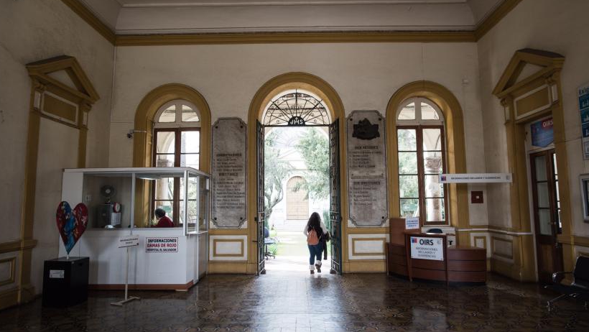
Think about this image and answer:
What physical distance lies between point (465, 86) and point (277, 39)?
4280mm

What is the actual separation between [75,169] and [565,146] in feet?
26.1

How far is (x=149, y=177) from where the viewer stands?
22.5ft

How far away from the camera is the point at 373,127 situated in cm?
752

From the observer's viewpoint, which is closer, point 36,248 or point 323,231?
point 36,248

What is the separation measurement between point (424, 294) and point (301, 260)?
429 cm

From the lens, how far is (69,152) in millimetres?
6300

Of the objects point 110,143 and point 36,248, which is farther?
point 110,143

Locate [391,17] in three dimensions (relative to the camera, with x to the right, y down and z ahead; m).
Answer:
(2.16, -3.28, 7.73)

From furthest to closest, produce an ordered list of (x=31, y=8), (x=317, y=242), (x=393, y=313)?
(x=317, y=242), (x=31, y=8), (x=393, y=313)

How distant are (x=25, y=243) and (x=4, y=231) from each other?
0.38 metres

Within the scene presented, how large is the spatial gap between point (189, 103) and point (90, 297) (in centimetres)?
429

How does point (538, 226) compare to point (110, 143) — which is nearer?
point (538, 226)

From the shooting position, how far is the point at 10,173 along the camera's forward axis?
510cm

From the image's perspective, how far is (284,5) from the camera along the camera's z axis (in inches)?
304

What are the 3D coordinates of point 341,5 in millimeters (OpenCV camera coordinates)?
(1039, -3540, 7701)

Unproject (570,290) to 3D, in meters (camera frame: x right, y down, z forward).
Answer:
(3.58, 1.61, 4.49)

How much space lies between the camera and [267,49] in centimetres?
782

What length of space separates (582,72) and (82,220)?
7.80m

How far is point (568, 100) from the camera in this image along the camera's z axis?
5275mm

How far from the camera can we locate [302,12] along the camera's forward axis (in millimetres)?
7740

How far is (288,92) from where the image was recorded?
8337 mm

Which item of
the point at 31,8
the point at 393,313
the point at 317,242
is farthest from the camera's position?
the point at 317,242
